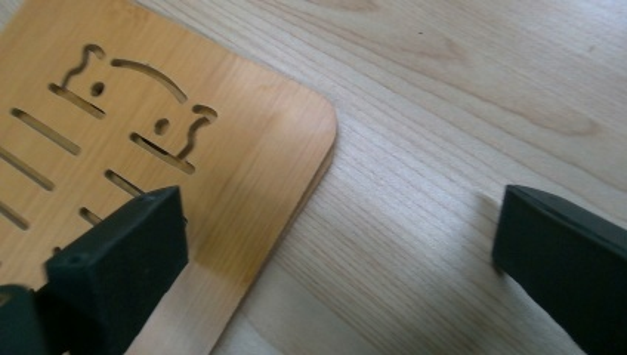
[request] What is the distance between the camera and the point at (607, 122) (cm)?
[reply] 9.9 cm
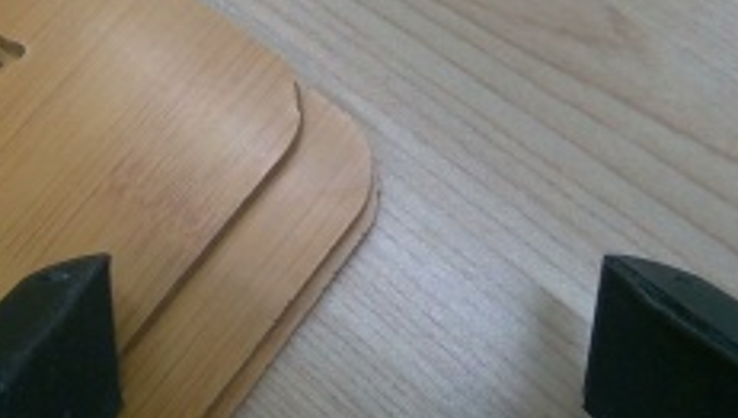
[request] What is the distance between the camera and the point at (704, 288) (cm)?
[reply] 8.3 cm
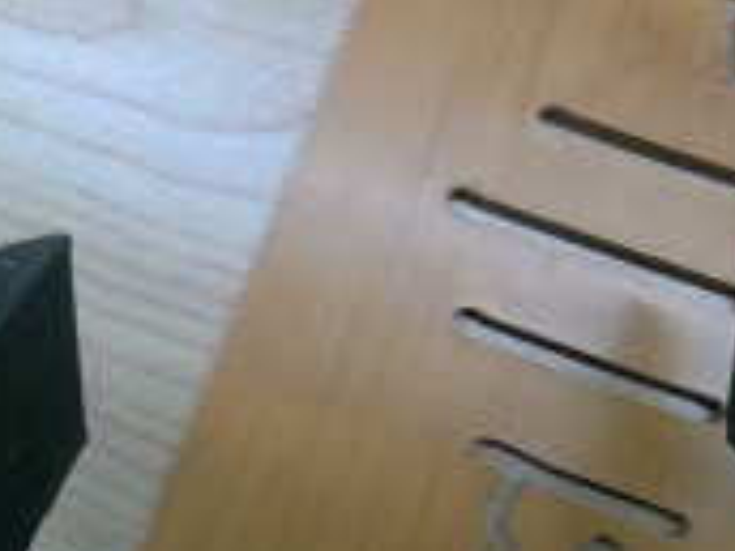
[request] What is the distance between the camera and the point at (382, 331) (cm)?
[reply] 12.5 cm
